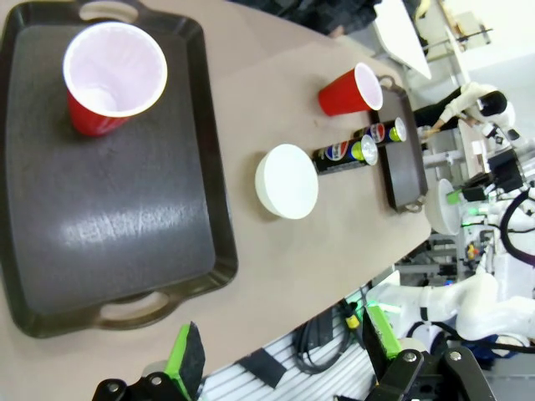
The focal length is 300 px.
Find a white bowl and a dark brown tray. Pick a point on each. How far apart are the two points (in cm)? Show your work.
White bowl: pixel (287, 175), depth ≈ 44.5 cm
Dark brown tray: pixel (114, 217), depth ≈ 31.5 cm
Offset across the image ≈ 21.1 cm
Depth offset = 44.5 - 31.5 = 13.0 cm
Distance = sqrt(offset across the image^2 + depth offset^2) = sqrt(21.1^2 + 13.0^2) = 24.8 cm
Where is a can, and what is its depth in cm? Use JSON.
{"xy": [354, 154], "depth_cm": 48.4}
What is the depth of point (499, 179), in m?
0.460
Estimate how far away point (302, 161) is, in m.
0.469
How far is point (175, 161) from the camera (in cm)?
37.5
